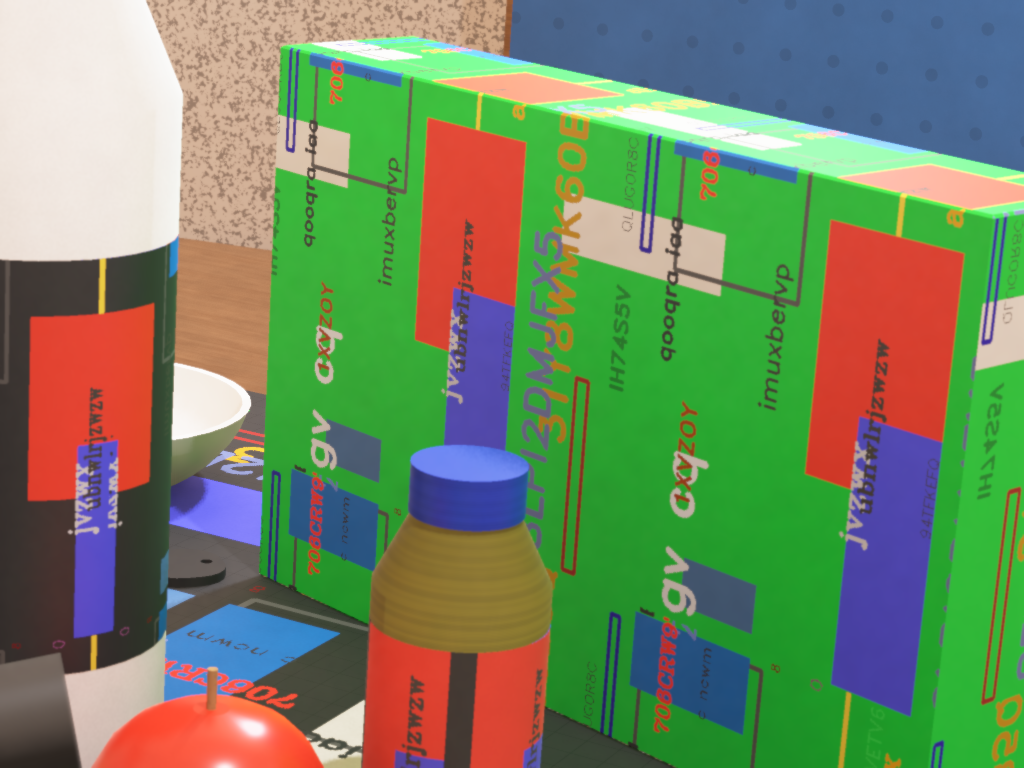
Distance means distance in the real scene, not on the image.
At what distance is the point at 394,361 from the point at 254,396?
27.8 cm

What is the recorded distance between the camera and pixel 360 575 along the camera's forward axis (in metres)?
0.822

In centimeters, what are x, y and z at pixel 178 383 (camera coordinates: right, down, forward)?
(-12.7, 0.0, 98.2)

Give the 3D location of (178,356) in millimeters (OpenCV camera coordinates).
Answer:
(-470, -39, 3638)

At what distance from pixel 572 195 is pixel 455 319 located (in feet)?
0.212

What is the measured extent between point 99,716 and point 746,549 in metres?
0.178

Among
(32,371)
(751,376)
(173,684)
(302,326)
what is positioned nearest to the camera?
(32,371)

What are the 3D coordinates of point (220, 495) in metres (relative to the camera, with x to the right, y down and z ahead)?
(-0.106, 0.041, 0.938)

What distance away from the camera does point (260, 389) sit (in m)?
3.505

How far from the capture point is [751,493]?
0.696m

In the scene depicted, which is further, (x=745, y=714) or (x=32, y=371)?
(x=745, y=714)

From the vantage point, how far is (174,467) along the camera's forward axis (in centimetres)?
90.5

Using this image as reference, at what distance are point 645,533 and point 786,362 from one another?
7.5 cm

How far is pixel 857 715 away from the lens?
680 mm

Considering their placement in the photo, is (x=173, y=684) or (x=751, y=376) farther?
(x=173, y=684)

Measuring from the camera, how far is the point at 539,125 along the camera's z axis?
0.734m

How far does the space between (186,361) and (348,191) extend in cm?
284.6

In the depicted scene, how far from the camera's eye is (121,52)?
63.7 cm

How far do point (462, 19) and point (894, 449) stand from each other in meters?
3.503

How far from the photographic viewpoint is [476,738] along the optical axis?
2.126ft

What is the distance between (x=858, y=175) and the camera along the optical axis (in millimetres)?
664

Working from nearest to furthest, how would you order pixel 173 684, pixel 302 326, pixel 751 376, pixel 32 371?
pixel 32 371, pixel 751 376, pixel 173 684, pixel 302 326

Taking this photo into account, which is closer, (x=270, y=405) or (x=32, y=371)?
(x=32, y=371)
